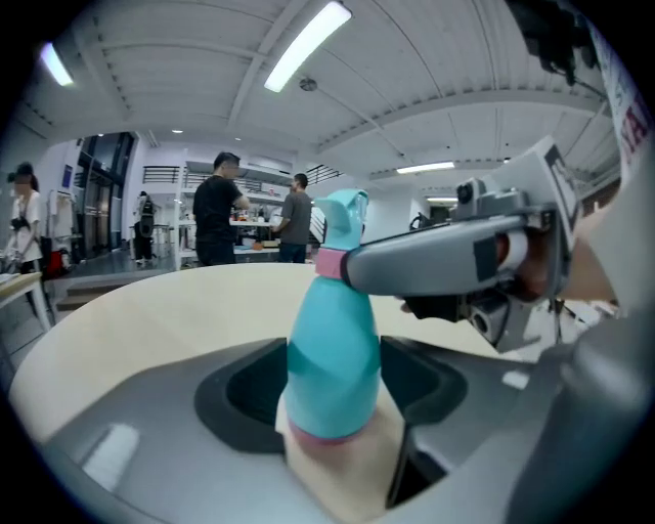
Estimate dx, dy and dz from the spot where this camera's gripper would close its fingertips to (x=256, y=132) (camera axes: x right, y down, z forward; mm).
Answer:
(-1422, -2507, 2120)

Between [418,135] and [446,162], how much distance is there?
743 millimetres

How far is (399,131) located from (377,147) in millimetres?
779

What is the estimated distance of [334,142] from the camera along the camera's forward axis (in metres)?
2.72

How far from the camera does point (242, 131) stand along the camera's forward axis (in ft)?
6.78

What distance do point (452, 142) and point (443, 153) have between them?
0.46 metres

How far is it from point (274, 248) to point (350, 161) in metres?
3.13

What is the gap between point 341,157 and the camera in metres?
3.50

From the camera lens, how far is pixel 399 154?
2.99 meters

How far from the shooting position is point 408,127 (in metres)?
2.00

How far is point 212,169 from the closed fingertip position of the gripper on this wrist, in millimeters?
2866

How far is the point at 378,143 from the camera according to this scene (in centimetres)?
271.8

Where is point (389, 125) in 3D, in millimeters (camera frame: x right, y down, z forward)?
(910, -2156, 1865)

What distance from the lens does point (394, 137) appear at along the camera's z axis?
7.858 feet

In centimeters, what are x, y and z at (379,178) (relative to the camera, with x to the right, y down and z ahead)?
(145.3, -255.6, 425.6)

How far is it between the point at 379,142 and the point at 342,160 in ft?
4.07

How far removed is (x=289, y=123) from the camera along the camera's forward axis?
2.19m

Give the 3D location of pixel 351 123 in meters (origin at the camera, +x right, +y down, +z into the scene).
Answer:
(0.357, -2.473, 2.180)

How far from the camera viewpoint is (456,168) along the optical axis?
2683 millimetres

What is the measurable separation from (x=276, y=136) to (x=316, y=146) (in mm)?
944
